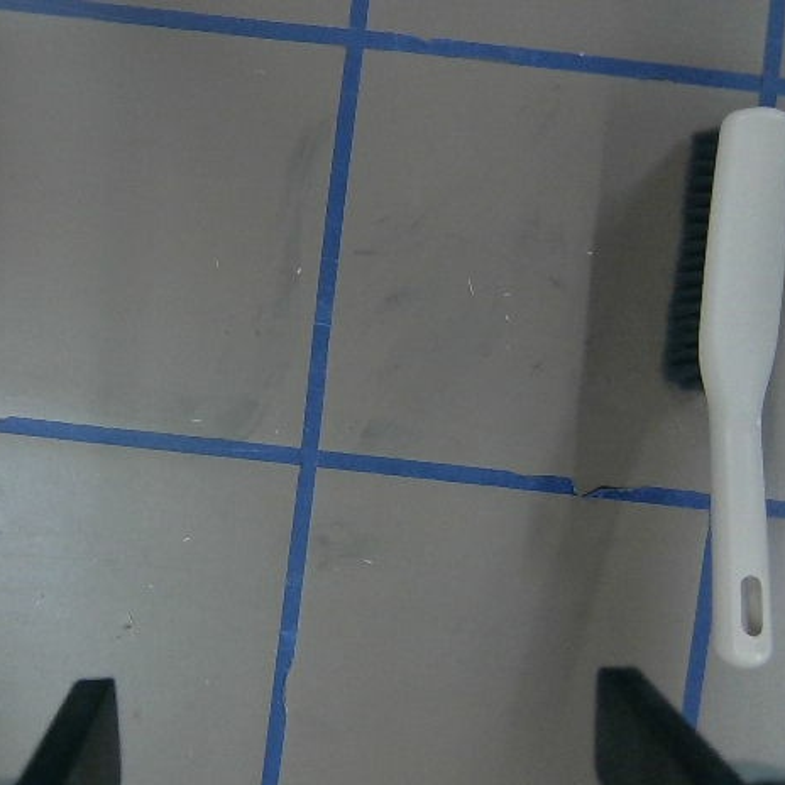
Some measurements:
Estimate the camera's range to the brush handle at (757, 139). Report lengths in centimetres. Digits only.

39.2

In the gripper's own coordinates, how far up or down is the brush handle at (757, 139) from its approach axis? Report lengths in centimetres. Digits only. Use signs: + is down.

-16.8

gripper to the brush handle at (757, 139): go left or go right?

right

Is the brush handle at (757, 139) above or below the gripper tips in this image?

above

